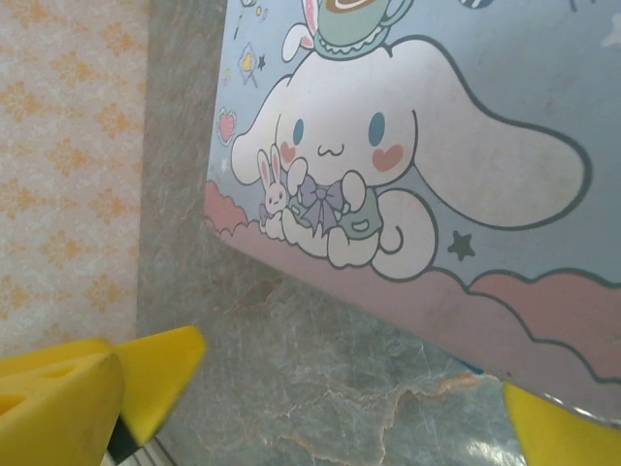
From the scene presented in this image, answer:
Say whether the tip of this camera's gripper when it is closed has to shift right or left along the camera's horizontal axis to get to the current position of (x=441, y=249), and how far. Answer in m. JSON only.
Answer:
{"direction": "right", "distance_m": 0.027}

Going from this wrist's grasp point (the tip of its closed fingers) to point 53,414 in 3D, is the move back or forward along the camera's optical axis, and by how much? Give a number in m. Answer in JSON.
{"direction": "back", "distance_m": 0.024}

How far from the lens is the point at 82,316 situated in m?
0.582

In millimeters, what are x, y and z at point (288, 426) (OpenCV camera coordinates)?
(-17, 128, 246)

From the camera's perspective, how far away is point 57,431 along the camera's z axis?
7.1cm

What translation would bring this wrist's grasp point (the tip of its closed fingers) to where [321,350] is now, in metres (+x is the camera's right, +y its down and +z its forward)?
(0.004, 0.036, 0.130)

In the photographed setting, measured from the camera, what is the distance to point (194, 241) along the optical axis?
39.1 cm

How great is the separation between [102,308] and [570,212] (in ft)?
2.197

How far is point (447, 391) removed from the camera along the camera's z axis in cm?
15.8

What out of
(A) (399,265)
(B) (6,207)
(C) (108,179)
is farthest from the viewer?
(C) (108,179)

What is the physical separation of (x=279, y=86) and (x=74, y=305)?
1.946 ft

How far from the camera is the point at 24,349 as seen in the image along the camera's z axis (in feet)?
1.764

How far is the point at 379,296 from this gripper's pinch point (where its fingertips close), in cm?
2.4

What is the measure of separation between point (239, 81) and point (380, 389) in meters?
0.157

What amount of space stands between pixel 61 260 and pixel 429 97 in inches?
25.15

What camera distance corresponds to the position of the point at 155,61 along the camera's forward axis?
0.554 metres

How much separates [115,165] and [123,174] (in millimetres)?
18

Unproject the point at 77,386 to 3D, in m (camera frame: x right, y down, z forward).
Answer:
(-0.048, 0.032, 0.076)

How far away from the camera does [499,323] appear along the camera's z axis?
0.234 ft

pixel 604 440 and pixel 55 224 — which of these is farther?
pixel 55 224

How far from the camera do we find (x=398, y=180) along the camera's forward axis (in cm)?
9.0

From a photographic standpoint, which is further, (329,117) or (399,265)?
(329,117)

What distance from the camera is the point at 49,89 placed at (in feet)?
1.877

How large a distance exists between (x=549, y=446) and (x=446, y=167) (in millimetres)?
61

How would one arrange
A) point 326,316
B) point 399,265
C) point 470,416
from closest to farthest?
point 399,265 < point 470,416 < point 326,316

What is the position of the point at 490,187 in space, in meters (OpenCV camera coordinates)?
(0.034, -0.008, 0.073)
